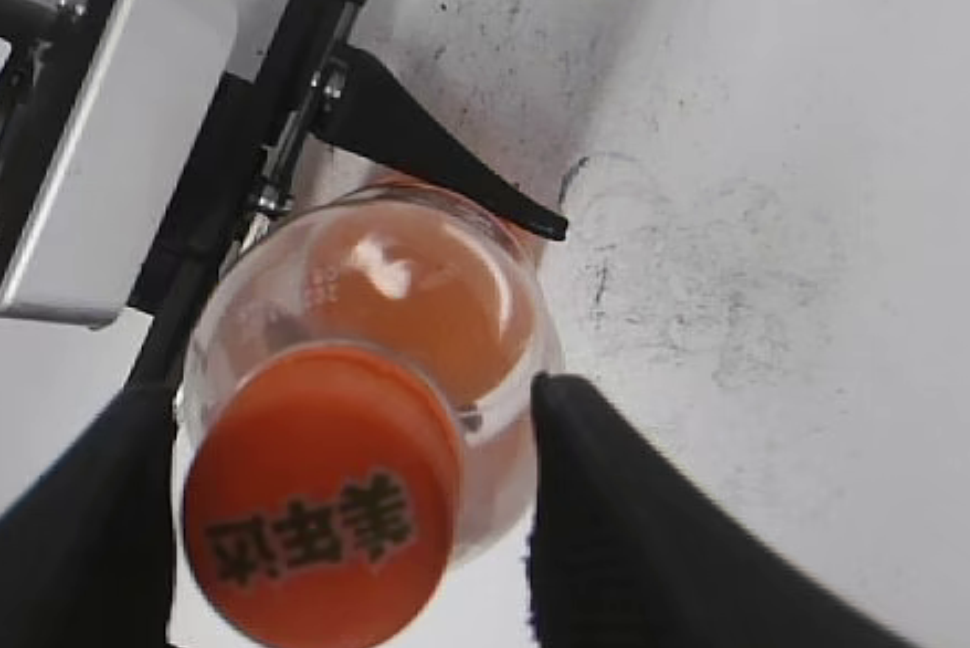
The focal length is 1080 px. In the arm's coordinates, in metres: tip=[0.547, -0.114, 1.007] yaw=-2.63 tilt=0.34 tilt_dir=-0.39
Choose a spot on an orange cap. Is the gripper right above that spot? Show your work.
Orange cap: pixel (319, 500)
Spot straight below the gripper: (352, 466)
Gap right in the picture: about -0.002 m
Gap up in the picture: about 0.001 m
Picture right, in the arm's axes = (cos(yaw), sin(yaw)) = (cos(-2.63), sin(-2.63)) = (-0.872, -0.490)
Picture up, in the arm's axes = (-sin(yaw), cos(yaw)) = (0.490, -0.872)
Move = gap right * picture right + gap up * picture up = -0.002 * (-0.872, -0.490) + 0.001 * (0.490, -0.872) = (0.002, 0.000) m
Goal = tip + move = (0.547, -0.114) + (0.002, 0.000) = (0.549, -0.114) m
Length of the move = sqrt(0.002^2 + 0.000^2) = 0.002 m
Lined up (within 0.02 m)? 0.002 < 0.02, so yes
